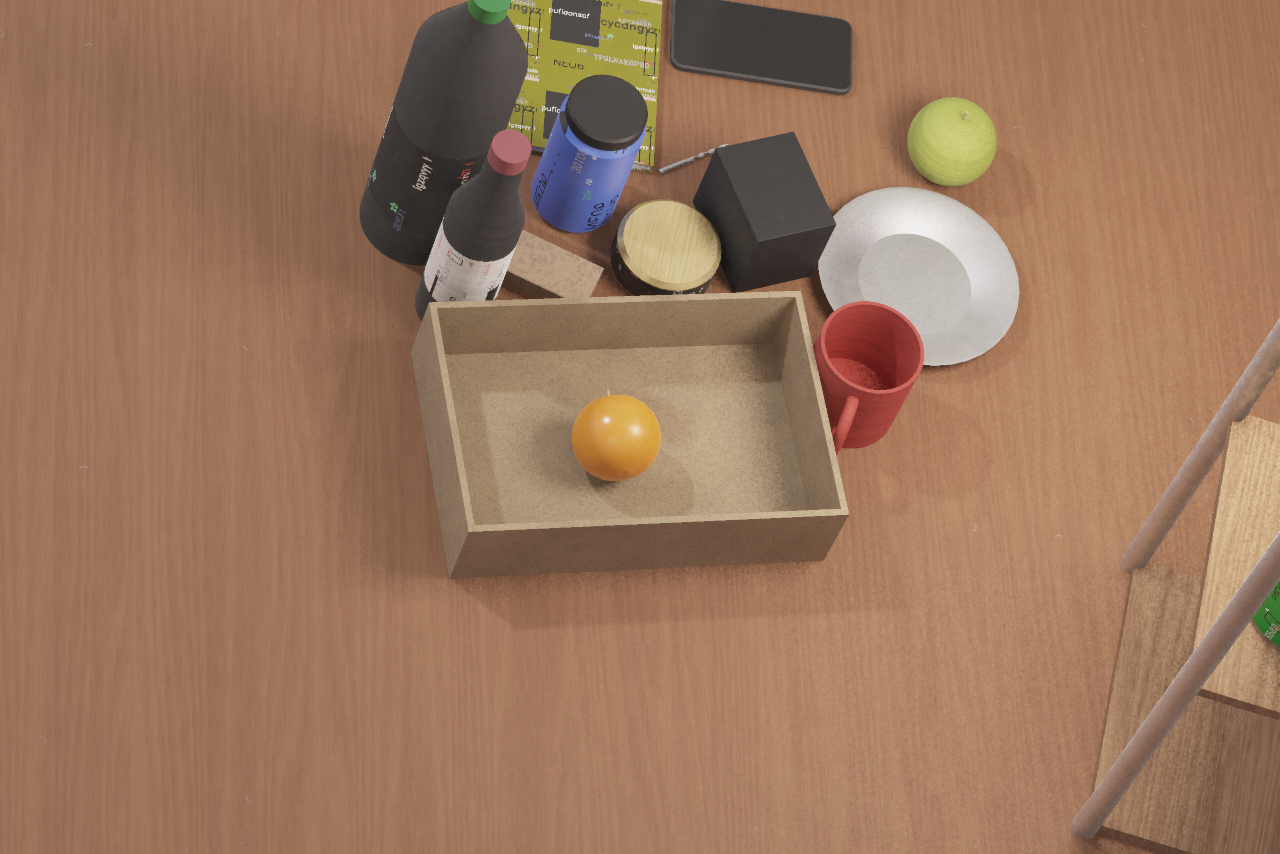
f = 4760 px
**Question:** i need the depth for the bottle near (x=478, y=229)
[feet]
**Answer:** 11.8 ft

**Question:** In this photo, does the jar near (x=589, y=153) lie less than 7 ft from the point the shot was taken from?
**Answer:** no

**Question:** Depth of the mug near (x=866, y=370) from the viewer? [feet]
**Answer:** 12.4 ft

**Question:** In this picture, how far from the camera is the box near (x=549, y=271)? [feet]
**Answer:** 12.3 ft

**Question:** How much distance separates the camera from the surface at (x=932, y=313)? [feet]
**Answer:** 12.6 ft

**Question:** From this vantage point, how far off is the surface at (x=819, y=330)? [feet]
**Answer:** 12.5 ft

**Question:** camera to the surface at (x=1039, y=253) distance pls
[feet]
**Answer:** 12.8 ft

